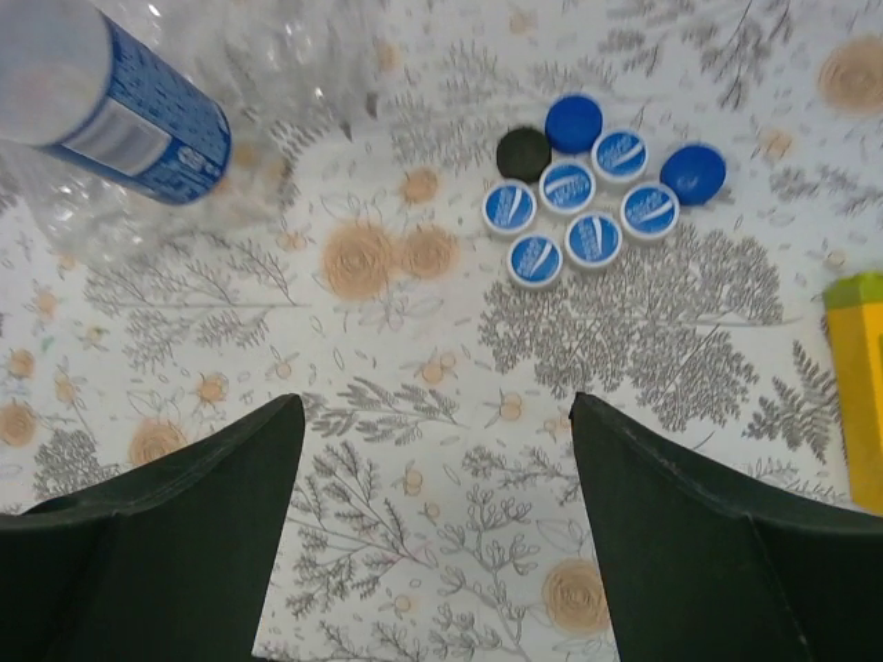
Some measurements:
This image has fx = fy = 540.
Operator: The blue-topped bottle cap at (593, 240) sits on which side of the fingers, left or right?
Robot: right
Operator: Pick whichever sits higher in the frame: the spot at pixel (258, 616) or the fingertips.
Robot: The fingertips
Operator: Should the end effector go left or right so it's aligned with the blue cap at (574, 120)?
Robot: right
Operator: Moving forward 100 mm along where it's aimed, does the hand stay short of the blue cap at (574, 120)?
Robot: Yes
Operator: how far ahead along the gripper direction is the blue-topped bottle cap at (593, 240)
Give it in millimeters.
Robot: 135
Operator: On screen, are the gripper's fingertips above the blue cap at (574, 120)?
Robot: No
